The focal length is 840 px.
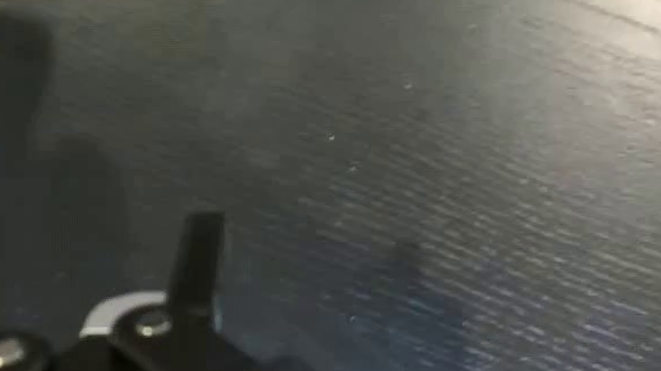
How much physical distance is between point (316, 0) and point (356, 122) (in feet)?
0.159

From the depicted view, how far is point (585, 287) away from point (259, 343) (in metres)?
0.125

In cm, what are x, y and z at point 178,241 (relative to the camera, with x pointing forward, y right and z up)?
(32.8, -6.0, -2.2)

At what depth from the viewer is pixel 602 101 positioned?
30.8 centimetres

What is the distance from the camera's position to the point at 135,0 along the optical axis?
32.0cm

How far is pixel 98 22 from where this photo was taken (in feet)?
1.055

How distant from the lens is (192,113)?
0.322 meters

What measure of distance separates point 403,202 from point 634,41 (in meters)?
0.102

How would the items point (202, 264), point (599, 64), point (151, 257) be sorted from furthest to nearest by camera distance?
point (151, 257)
point (599, 64)
point (202, 264)

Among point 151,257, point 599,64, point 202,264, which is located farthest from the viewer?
point 151,257

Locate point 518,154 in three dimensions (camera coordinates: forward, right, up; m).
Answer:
(0.313, 0.070, 0.012)

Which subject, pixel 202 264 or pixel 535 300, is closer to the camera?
pixel 202 264

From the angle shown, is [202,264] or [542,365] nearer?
[202,264]

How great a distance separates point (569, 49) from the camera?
30.7cm

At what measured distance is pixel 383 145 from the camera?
317mm

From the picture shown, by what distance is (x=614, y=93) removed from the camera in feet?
1.008

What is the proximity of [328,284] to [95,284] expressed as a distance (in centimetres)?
9.3

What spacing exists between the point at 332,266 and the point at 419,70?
0.268ft

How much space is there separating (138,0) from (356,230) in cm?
12.2

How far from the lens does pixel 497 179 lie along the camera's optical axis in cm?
31.5

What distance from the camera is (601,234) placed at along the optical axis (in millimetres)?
313

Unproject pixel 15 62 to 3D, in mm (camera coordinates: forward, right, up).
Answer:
(326, -125, 49)
